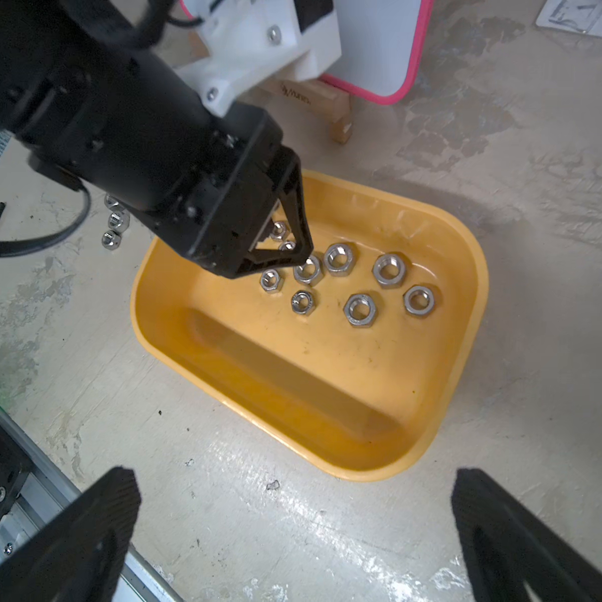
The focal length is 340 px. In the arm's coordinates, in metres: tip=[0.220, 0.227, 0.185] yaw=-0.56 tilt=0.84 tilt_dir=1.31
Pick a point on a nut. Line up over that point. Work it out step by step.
Nut: at (358, 308)
Going straight down, the gripper lands at: (366, 450)
Gap right in the image ≈ -0.002 m
Gap up in the image ≈ 0.100 m
Image right, in the arm's axes = (cos(yaw), sin(yaw)) = (cos(-0.56), sin(-0.56)) = (0.847, -0.531)
Image up, in the arm's axes = (-sin(yaw), cos(yaw)) = (0.531, 0.847)
Move = gap right * image right + gap up * image up = -0.002 * (0.847, -0.531) + 0.100 * (0.531, 0.847) = (0.051, 0.086) m
Target = tip + move = (0.220, 0.227) + (0.051, 0.086) = (0.271, 0.313) m
Length of the move = sqrt(0.051^2 + 0.086^2) = 0.100 m
Lined up before the move (within 0.02 m)? 0.100 >= 0.02, so no
